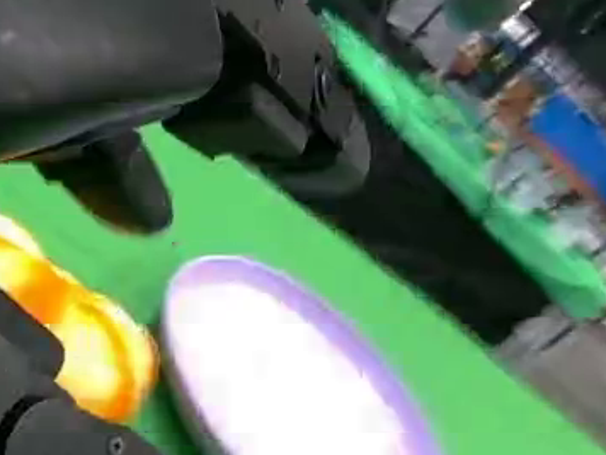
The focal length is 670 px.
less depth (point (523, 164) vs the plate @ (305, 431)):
the plate @ (305, 431)
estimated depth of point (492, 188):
43.6 in
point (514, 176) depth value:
44.3 in
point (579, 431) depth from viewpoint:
28.6 in
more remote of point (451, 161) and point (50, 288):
point (451, 161)
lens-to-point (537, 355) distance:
43.4 in
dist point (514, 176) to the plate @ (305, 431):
34.1 in
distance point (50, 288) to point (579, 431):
26.1 in
